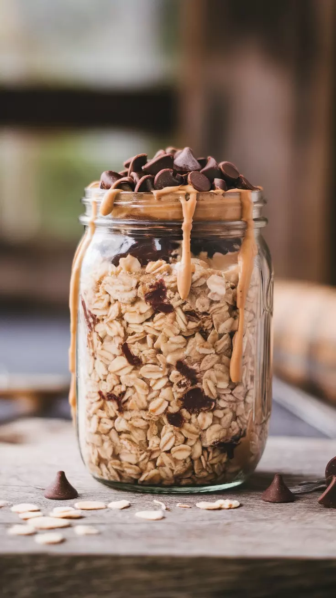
lens-to-jar rim seen at [172, 207] distance (cm): 44.3
bigger object the jar rim seen at [172, 207] | the peanut butter drip seen at [74, 300]: peanut butter drip
true distance the jar rim seen at [172, 207] to the chocolate chip pile seen at [175, 173] (cm): 1.8
the chocolate chip pile seen at [175, 173] tip-to-tip length (cm): 6.5
